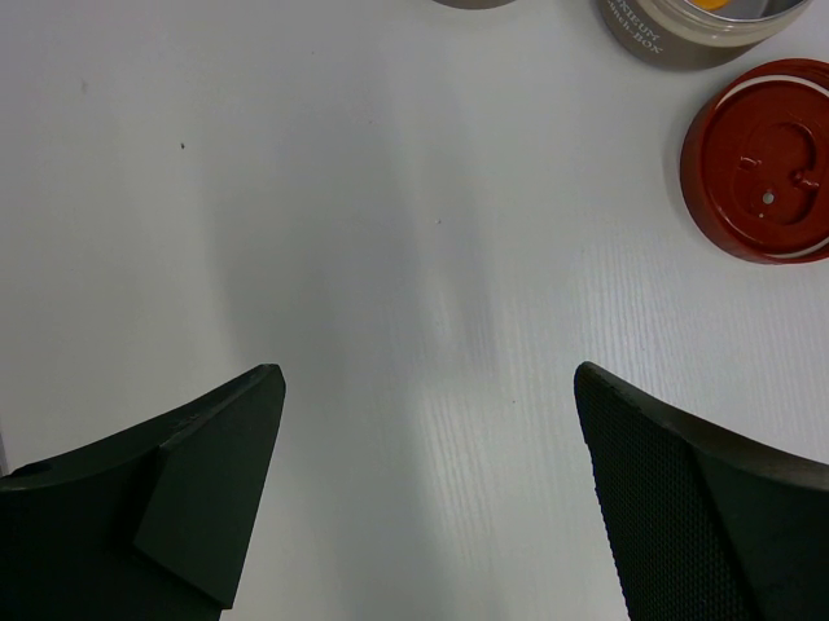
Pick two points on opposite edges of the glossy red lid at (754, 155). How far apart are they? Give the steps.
True span ≈ 11.1 cm
Edges: (754, 69), (754, 260)
Span in the image = 260 − 69 = 191 px
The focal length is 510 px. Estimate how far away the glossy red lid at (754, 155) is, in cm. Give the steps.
Depth = focal length × true span ÷ span in the image = 510 × 11.1 ÷ 191 = 29.6 cm
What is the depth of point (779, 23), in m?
0.254
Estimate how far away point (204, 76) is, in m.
0.288
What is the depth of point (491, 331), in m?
0.297
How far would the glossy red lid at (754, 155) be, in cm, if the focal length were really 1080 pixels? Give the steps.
Depth = focal length × true span ÷ span in the image = 1080 × 11.1 ÷ 191 = 62.8 cm
